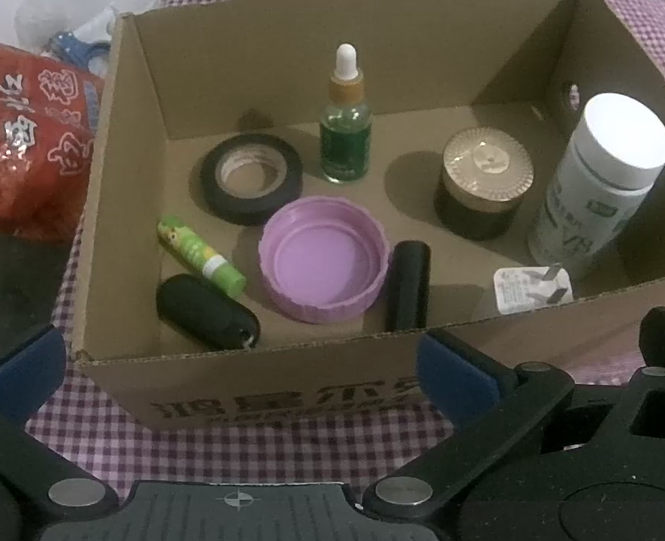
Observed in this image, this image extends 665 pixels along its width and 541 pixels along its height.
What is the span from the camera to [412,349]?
0.634 feet

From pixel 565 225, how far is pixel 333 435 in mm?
161

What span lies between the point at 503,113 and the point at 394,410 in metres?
0.224

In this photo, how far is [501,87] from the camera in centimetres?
36.0

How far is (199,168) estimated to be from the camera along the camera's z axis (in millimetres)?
338

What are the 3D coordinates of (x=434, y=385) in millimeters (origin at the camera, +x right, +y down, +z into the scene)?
(24, 26, 121)

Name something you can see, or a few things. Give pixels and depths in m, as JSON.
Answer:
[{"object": "white blister pack", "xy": [530, 288], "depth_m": 0.251}, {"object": "green dropper bottle", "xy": [345, 133], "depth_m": 0.299}, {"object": "tape roll", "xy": [251, 177], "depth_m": 0.329}, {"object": "black cylinder", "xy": [409, 296], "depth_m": 0.280}, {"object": "cardboard box", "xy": [121, 189], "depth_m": 0.236}, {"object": "tall white bottle", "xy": [600, 180], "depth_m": 0.238}]

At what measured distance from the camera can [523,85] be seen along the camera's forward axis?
1.188 ft

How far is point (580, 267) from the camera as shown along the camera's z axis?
291mm

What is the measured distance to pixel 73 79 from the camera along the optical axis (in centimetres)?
75.9

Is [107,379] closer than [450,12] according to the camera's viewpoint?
Yes

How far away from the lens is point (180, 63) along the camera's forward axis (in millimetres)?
301

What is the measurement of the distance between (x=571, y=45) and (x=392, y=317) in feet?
0.732

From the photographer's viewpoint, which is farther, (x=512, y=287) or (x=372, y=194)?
(x=372, y=194)

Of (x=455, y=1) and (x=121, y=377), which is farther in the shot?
(x=455, y=1)

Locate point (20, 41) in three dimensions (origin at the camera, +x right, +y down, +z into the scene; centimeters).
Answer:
(-63.2, -46.1, 90.9)

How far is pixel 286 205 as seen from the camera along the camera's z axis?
0.297m

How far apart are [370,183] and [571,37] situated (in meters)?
0.174
